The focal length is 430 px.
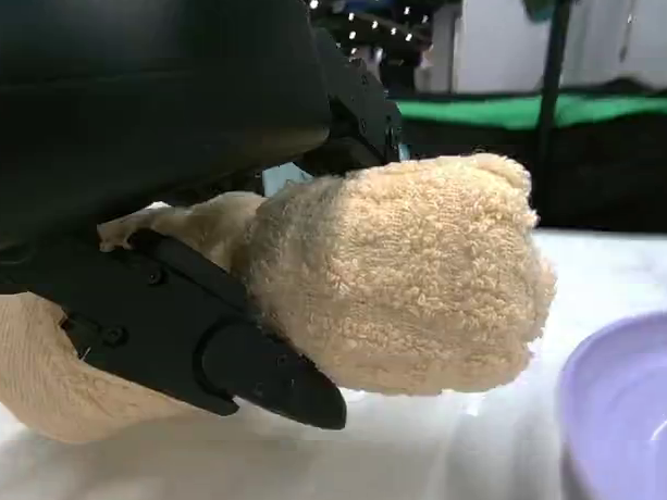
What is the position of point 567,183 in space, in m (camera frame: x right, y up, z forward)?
(0.401, 0.115, 0.726)

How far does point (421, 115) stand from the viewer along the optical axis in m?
0.824

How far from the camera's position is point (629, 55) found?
1556 mm

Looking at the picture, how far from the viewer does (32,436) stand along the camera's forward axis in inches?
6.75

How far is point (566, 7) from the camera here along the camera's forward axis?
0.636 m

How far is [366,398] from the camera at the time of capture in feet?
0.602

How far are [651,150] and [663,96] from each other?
0.225m

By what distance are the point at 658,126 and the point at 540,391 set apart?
66.3 centimetres

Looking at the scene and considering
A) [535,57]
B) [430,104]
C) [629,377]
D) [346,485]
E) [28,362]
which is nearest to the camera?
[28,362]

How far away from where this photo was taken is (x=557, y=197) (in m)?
0.739

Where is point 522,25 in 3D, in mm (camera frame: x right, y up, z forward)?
(664, 792, 1484)

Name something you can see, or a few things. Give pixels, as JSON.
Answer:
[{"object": "towel", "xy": [419, 283]}]

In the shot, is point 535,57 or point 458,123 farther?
point 535,57

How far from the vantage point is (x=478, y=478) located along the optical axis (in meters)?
0.140

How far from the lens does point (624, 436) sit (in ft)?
0.479

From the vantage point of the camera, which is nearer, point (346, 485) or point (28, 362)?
point (28, 362)

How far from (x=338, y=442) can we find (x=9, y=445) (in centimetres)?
12.9

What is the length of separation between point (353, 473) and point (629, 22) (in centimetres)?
196.5
